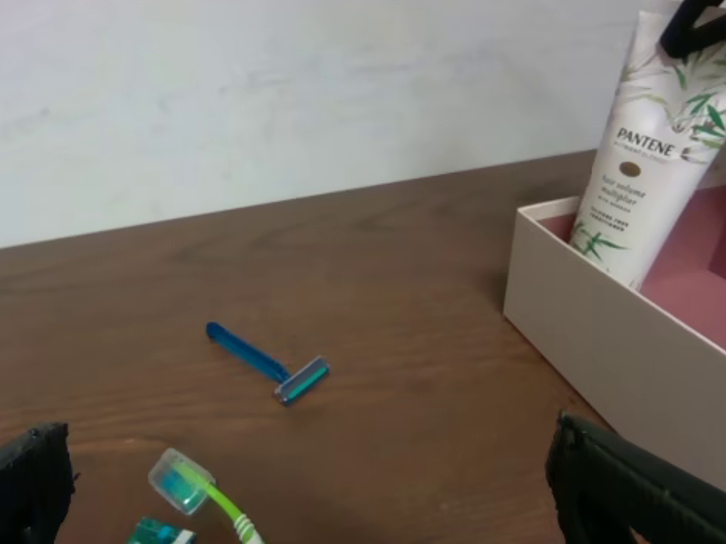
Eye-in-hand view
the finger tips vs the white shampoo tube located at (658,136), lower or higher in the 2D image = lower
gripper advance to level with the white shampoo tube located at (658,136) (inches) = 7.7
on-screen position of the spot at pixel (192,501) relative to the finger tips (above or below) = below
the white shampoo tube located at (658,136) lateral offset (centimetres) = right by 19.0
